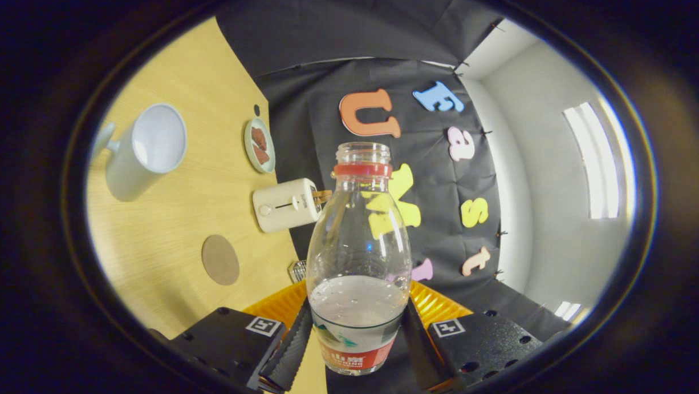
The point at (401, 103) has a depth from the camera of 0.905 meters.
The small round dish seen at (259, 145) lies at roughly 0.568 meters from the camera.
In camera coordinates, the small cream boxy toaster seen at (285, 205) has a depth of 0.445 meters.
